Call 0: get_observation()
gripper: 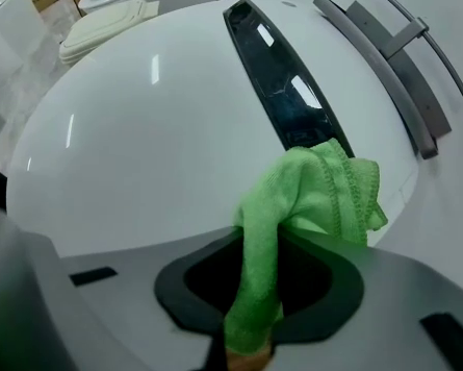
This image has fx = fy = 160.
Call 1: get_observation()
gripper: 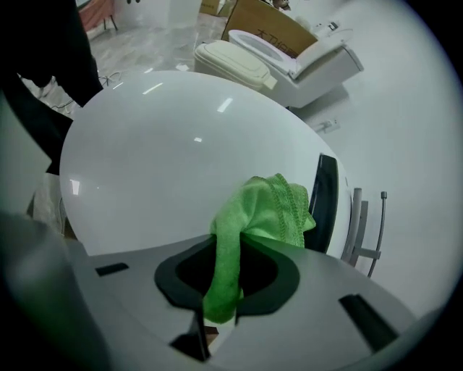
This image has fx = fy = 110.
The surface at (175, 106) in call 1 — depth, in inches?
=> It's about 4.9 in away.
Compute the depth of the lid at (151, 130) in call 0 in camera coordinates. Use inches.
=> The camera is 5.2 in from the lid at (151, 130) in call 0.
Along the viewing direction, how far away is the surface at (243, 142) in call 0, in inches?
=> About 4.9 in from the camera.
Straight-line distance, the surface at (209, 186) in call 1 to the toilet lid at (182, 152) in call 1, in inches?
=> That's roughly 2.0 in.
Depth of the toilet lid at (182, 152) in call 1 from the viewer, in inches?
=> The camera is 4.5 in from the toilet lid at (182, 152) in call 1.
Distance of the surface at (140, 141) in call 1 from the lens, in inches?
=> Estimated at 4.1 in.
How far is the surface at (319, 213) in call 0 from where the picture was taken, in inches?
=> 3.9 in or so.
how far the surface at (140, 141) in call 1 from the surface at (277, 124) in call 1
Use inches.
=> Close to 7.8 in.
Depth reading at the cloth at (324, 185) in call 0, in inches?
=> That's 3.7 in.
